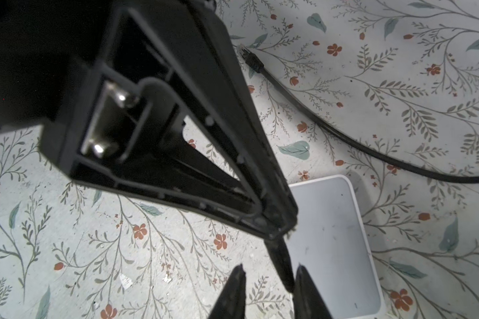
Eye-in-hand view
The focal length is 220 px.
Looking through the camera, which side of the white switch at 334,249 does the small black plug at 253,61 not sit on, left or right?

right

A shout from the camera bounces off each object. Which of the small black plug at 253,61 or the white switch at 334,249 sends its echo back slower?

the small black plug

If the gripper drifted off the white switch at 334,249 and ended up over the small black plug at 253,61, which way did it drift, left or right?

left

With y pointing up, when moving the mouse from the small black plug at 253,61 to the white switch at 334,249, is the vertical offset negative or positive?

negative

